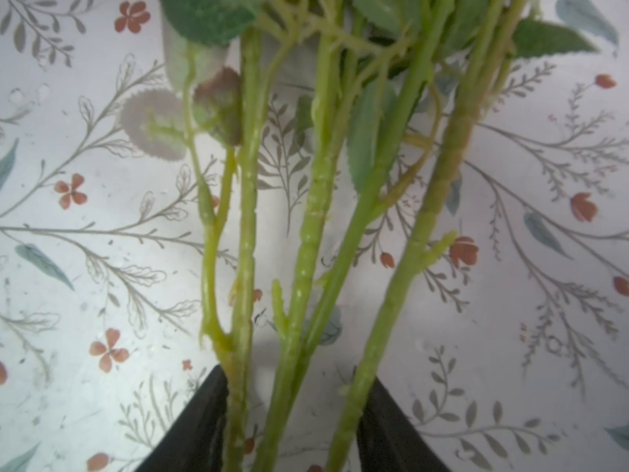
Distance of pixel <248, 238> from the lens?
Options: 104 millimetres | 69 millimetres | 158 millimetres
104 millimetres
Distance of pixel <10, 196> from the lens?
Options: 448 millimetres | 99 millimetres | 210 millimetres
99 millimetres
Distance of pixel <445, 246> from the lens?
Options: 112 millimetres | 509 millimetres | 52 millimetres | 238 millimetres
112 millimetres
